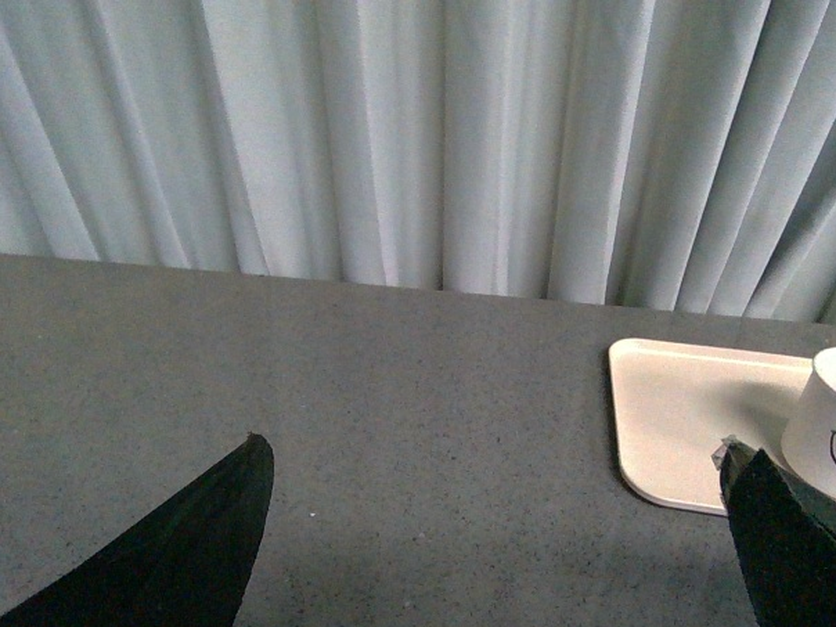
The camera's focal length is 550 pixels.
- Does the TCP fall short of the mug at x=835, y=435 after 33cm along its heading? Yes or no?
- No.
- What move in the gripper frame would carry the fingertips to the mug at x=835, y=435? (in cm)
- Right 25.5cm, down 16.9cm and forward 20.8cm.
